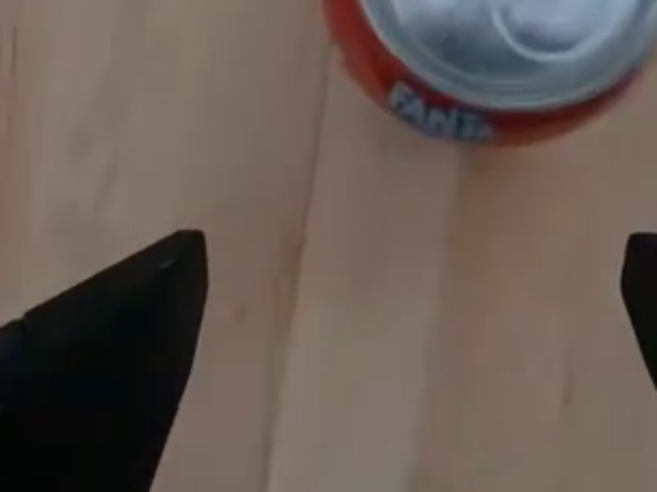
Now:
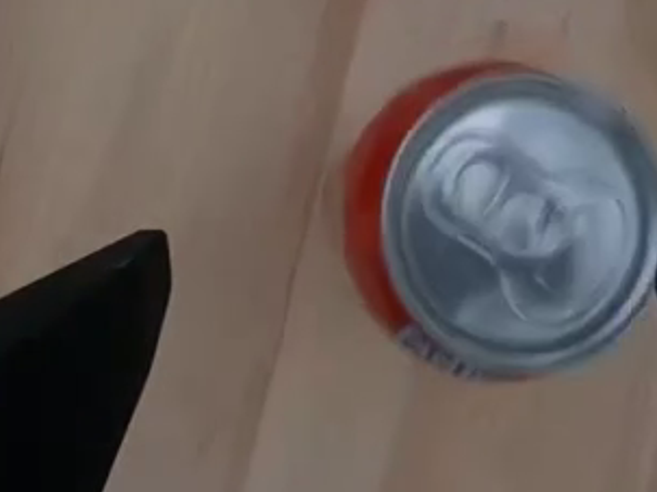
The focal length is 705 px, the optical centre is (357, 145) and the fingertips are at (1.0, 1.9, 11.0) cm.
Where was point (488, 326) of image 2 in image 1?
[493, 67]
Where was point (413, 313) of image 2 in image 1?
[401, 65]
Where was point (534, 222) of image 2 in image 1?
out of view
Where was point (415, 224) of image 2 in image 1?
out of view
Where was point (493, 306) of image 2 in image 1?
[491, 44]
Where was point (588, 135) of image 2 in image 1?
out of view
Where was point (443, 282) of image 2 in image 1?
[432, 25]
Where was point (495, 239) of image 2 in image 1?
out of view
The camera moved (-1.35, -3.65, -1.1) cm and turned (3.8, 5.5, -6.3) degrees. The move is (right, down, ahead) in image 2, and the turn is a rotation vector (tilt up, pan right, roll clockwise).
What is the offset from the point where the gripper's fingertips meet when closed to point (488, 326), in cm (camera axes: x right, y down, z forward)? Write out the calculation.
Match in image 1: (493, 67)
Lens distortion: small
With the camera's turn undone = (493, 67) rotated by (-3.8, -5.5, 6.3) degrees = (429, 126)
Shift in y = 126 - 326 = -200 px
Pixels from centre = 126 - 145 = -19 px
Depth = (focal length * move down - pixels from centre * move ahead) / shift = (705 * (-3.65) - (-19) * (-1.1)) / (-200) = (-2573.25 - 20.9) / (-200) = -2594.15 / (-200) = 13.0 cm
Right of the camera = (x - centre x) * depth / focal length = (488 - 357) * 13.0 / 705 = 2.4 cm
Down from the camera = (y - centre y) * depth / focal length = (326 - 145) * 13.0 / 705 = 3.3 cm
From the fingertips = (right, down, depth) - fingertips = (2.4, 3.3, 13.0) - (1.0, 1.9, 11.0) = (1.4, 1.4, 2.0) cm
Is that point where the fingertips would close? no
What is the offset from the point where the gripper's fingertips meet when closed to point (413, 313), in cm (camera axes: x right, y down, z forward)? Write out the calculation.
Match in image 1: (401, 65)
Lens distortion: small
With the camera's turn undone = (401, 65) rotated by (-3.8, -5.5, 6.3) degrees = (339, 114)
Shift in y = 114 - 313 = -199 px
Pixels from centre = 114 - 145 = -31 px
Depth = (focal length * move down - pixels from centre * move ahead) / shift = (705 * (-3.65) - (-31) * (-1.1)) / (-199) = (-2573.25 - 34.1) / (-199) = -2607.35 / (-199) = 13.1 cm
Right of the camera = (x - centre x) * depth / focal length = (413 - 357) * 13.1 / 705 = 1.0 cm
Down from the camera = (y - centre y) * depth / focal length = (313 - 145) * 13.1 / 705 = 3.1 cm
From the fingertips = (right, down, depth) - fingertips = (1.0, 3.1, 13.1) - (1.0, 1.9, 11.0) = (0.0, 1.2, 2.1) cm
Is that point where the fingertips would close? no
